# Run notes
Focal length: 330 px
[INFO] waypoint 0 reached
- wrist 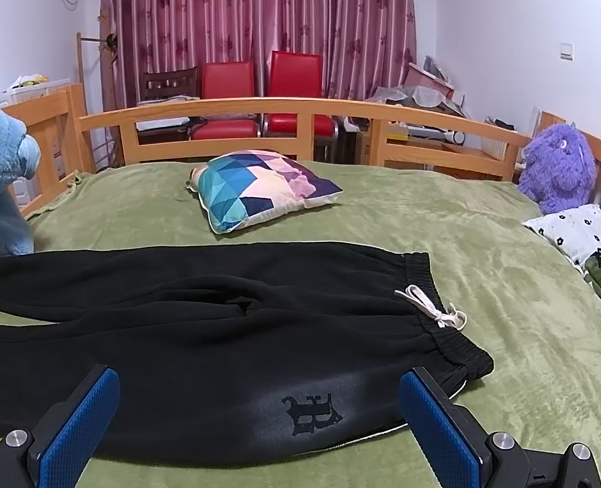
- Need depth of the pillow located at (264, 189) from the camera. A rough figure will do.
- About 31 inches.
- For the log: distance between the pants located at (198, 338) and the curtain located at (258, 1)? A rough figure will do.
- About 96 inches.
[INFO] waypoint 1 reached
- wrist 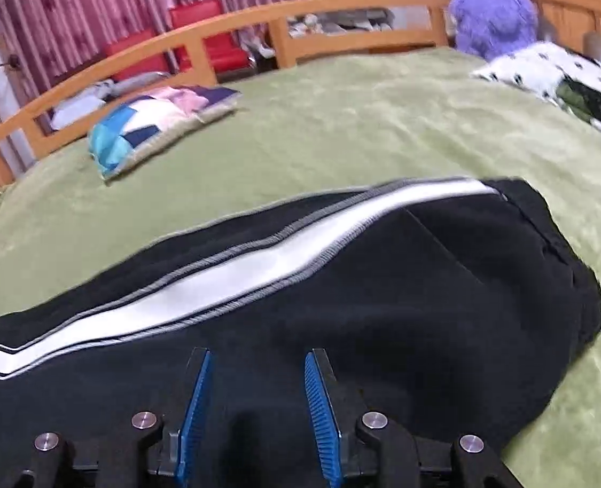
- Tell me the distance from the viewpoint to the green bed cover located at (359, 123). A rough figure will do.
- About 21 inches.
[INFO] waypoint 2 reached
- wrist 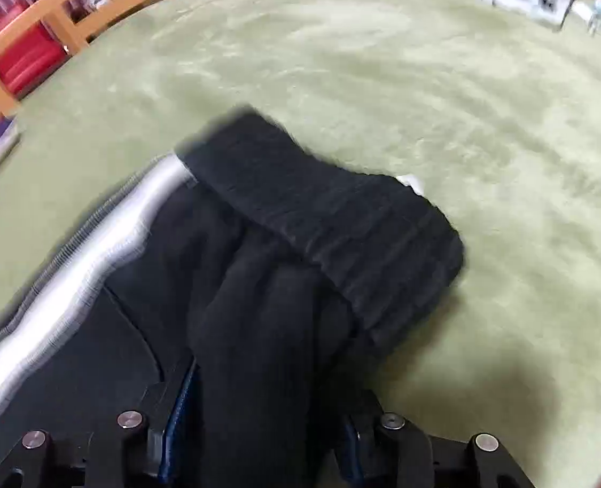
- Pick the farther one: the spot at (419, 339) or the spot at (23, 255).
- The spot at (23, 255).
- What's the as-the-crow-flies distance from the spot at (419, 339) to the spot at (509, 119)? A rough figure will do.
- About 7 inches.
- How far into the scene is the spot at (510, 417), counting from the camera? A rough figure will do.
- About 4 inches.
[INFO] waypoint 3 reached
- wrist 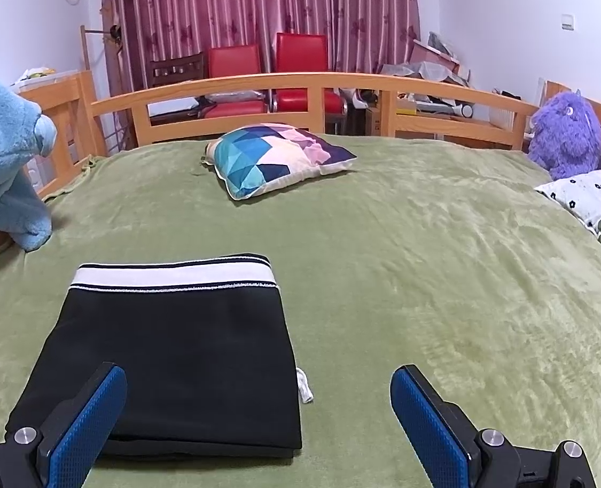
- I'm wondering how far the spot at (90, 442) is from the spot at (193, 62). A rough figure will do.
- About 100 inches.
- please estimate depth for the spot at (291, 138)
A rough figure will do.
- About 34 inches.
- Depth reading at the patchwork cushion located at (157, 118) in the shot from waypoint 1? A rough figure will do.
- About 24 inches.
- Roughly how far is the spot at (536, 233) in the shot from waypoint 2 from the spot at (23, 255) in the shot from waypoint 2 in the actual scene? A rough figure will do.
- About 17 inches.
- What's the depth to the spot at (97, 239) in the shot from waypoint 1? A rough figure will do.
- About 16 inches.
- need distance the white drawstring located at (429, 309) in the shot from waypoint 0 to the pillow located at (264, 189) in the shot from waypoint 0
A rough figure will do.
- About 19 inches.
